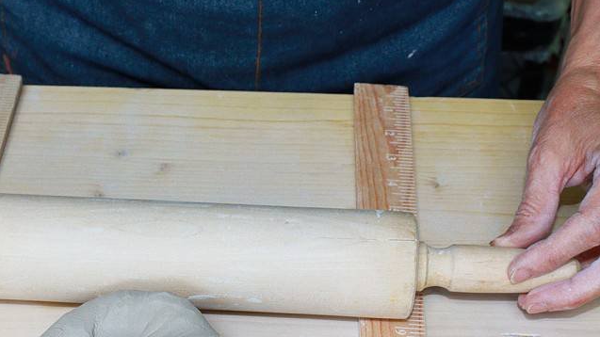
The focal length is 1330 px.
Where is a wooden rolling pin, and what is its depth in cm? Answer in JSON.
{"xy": [154, 253], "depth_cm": 65.8}
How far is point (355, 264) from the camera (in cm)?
65.4
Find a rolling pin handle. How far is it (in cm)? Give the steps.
Pixel: (478, 269)
Edge pixels: (418, 265), (573, 275)
Size in the image = sqrt((573 - 418)^2 + (275 - 265)^2) = 155 px
Physical size ≈ 7.8 cm
Depth = focal length * physical size / size in the image = 1330 * 7.8 / 155 = 66.9 cm
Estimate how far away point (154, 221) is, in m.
0.67
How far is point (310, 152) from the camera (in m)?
0.76
